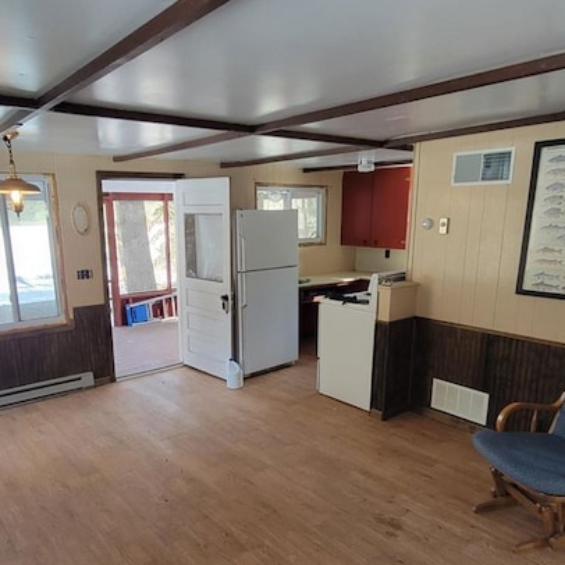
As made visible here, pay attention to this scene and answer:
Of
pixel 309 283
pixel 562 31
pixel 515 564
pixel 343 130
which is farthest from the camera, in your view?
pixel 309 283

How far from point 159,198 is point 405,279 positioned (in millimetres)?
5101

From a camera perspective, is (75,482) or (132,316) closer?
(75,482)

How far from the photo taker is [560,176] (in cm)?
332

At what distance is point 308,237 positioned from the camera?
6906 mm

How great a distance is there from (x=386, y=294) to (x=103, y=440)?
8.39ft

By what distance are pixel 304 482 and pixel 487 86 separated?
8.13 feet

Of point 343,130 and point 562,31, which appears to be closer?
point 562,31

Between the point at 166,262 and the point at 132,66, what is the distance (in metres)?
6.38

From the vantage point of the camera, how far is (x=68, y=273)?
15.0 feet

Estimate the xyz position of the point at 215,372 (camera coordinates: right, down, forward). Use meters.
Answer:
(-0.74, 0.98, 5.06)

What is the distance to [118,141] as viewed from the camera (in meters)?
3.77

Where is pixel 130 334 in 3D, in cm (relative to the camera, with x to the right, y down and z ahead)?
(-229, 79, 694)

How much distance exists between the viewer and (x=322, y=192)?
22.7 feet

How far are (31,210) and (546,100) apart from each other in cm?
417

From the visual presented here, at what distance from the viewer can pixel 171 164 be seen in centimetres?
523

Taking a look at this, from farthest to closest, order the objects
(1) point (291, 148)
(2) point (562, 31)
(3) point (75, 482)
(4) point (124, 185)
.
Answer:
1. (4) point (124, 185)
2. (1) point (291, 148)
3. (3) point (75, 482)
4. (2) point (562, 31)

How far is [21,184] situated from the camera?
3.03 metres

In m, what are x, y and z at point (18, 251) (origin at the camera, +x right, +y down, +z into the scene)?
(-2.48, -0.29, 4.36)

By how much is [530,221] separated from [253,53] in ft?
8.03

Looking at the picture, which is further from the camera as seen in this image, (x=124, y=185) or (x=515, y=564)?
(x=124, y=185)

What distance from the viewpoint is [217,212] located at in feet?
15.9

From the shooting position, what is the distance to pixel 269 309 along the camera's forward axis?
16.8ft
